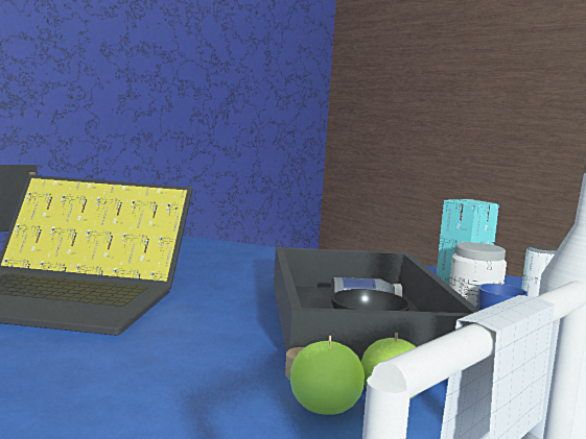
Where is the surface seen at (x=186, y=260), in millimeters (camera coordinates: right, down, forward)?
(-233, 89, 1292)

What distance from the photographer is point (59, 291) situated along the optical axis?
0.975 m

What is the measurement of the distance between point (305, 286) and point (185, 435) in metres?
0.568

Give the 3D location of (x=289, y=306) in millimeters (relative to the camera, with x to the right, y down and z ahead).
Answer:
(-4, 115, 786)

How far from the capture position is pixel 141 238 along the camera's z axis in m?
1.089

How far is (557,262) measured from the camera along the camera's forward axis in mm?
531

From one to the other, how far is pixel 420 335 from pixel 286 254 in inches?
15.60

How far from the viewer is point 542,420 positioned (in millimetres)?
538

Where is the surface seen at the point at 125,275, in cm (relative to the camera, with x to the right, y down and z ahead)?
(-29.9, 10.1, 105.8)

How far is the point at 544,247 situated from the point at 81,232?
2.686 ft

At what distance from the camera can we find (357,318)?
2.502 feet

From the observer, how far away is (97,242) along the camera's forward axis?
1.091 meters

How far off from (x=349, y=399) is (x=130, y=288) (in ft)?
1.735

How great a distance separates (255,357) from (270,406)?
13.7cm

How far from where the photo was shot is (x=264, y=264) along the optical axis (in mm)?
1298

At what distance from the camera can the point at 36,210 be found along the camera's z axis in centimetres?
112.9

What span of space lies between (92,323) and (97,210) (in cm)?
33.7

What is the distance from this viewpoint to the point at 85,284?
40.45 inches
